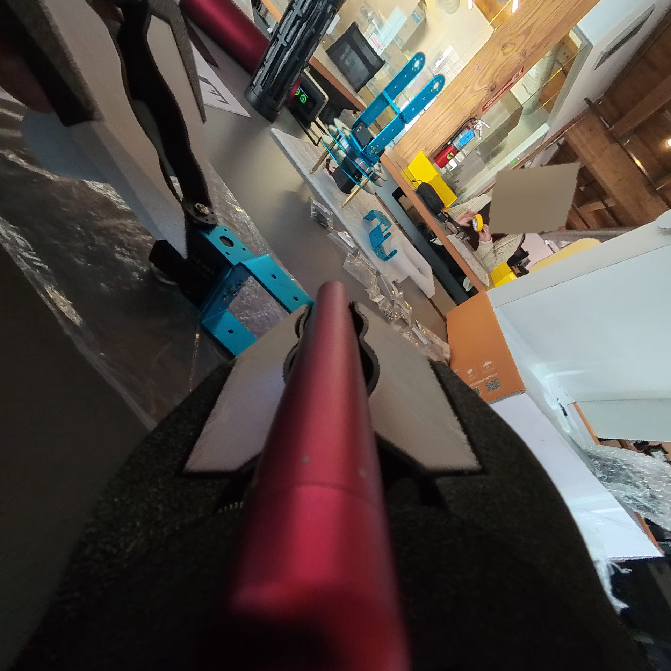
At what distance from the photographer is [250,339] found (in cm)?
19.1

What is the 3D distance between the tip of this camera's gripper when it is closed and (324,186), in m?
0.383

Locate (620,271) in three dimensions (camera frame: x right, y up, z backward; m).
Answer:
(0.349, 0.078, -0.345)

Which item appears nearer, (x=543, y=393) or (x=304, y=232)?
(x=304, y=232)

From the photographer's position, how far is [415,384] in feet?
0.281

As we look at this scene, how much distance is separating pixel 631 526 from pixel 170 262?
0.584 m

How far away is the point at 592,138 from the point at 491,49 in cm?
484.3

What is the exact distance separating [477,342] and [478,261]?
4.298 feet

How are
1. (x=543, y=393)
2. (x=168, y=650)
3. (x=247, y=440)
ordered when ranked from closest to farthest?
(x=168, y=650) → (x=247, y=440) → (x=543, y=393)

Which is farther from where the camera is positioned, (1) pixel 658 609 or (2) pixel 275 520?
(1) pixel 658 609

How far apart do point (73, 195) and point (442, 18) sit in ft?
16.615

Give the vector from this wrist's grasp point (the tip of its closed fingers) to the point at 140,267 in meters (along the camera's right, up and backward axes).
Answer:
(-0.117, 0.026, -0.018)

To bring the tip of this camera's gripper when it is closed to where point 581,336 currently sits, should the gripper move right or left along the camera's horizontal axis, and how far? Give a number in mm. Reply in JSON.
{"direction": "right", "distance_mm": 422}

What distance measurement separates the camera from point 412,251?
591mm

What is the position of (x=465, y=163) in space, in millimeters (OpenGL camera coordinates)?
(1785, 2365, -3860)

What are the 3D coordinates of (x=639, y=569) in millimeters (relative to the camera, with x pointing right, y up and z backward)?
(1202, -926, -1112)

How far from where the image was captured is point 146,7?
4.92 inches

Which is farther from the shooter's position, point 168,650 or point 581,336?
point 581,336

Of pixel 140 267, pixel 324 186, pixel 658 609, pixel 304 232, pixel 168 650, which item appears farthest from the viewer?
pixel 658 609

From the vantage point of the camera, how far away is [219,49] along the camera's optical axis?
46.9 cm

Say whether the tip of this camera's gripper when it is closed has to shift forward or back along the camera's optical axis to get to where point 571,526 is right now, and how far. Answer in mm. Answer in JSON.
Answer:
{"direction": "back", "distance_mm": 99}

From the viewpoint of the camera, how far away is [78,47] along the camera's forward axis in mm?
98

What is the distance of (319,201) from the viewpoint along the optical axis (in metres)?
0.424

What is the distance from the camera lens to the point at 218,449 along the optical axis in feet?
0.221

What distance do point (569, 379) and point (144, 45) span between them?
73.9cm

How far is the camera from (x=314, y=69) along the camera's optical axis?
1.444 meters

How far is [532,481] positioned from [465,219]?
1.649 m
